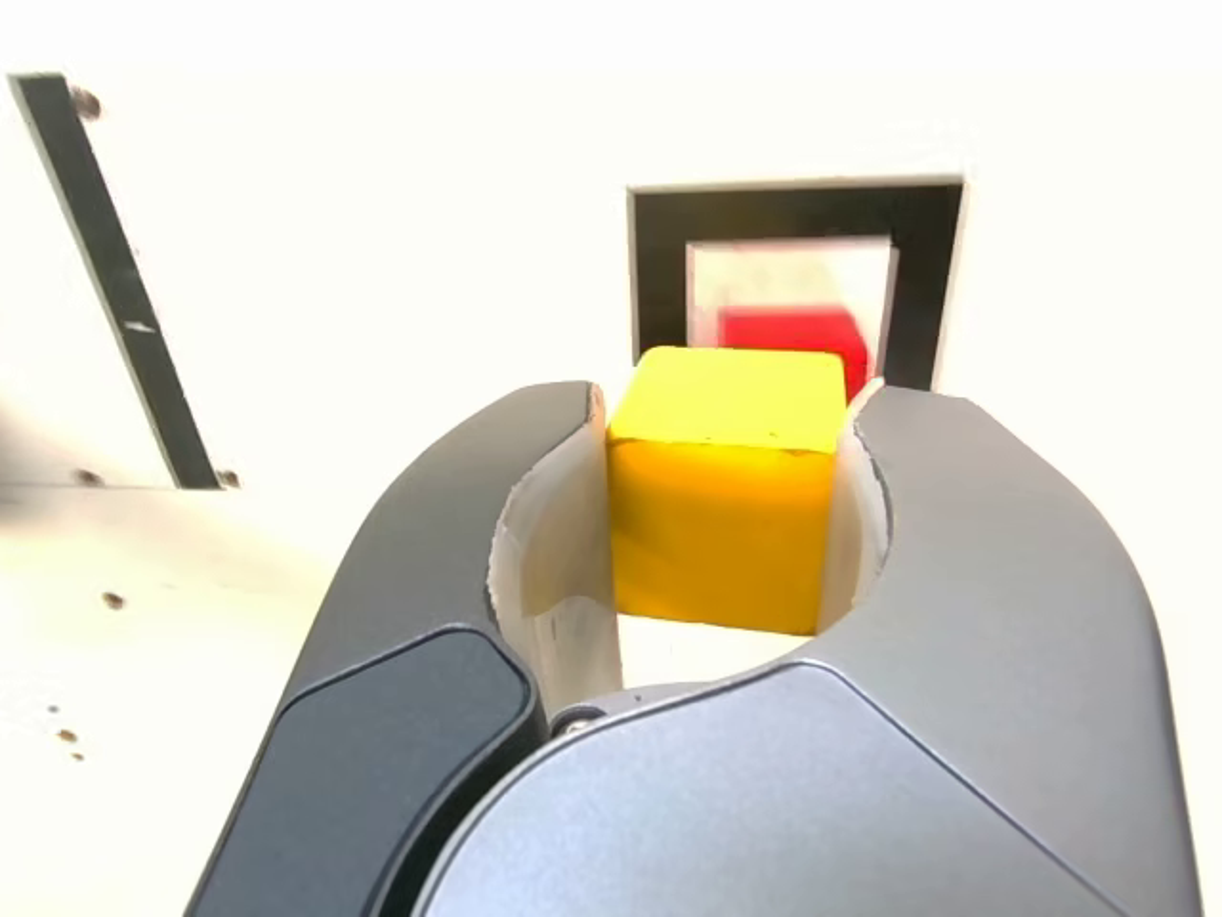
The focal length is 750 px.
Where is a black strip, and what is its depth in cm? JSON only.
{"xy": [69, 161], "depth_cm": 23.9}
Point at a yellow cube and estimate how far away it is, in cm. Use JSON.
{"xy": [736, 564], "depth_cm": 11.6}
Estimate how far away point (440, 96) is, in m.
0.22
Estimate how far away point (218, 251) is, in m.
0.25
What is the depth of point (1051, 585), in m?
0.07
